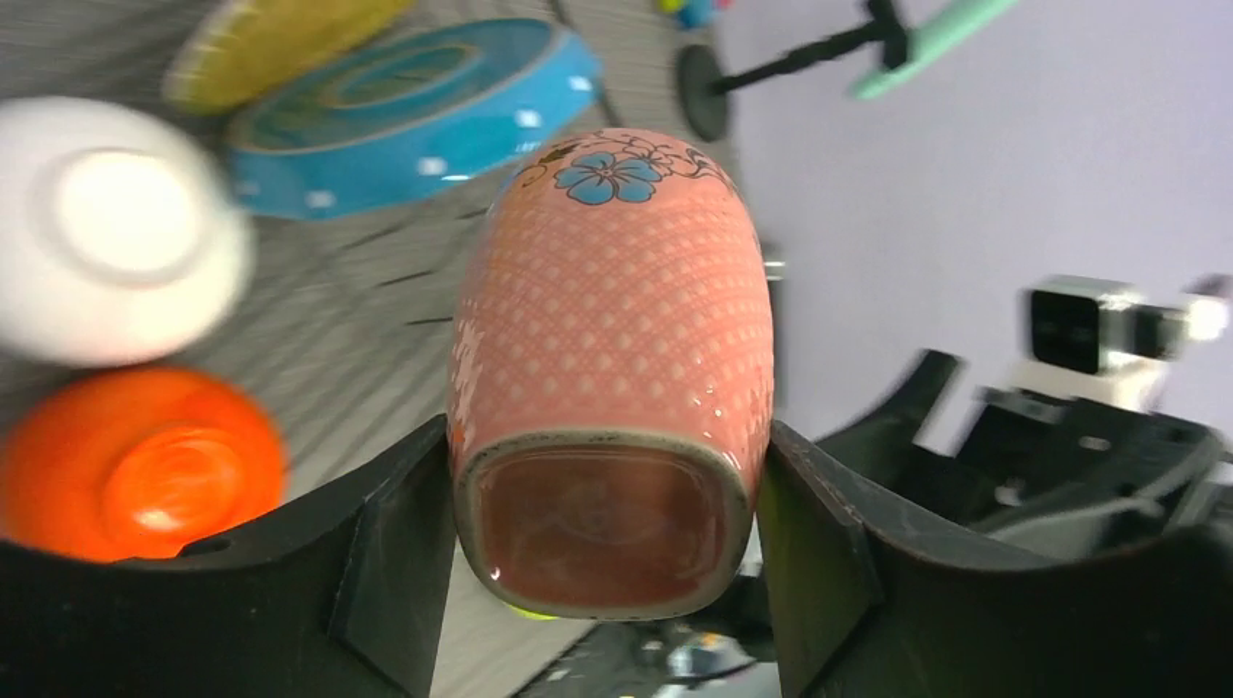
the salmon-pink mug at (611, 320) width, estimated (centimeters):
6.1
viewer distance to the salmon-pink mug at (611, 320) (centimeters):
10.7
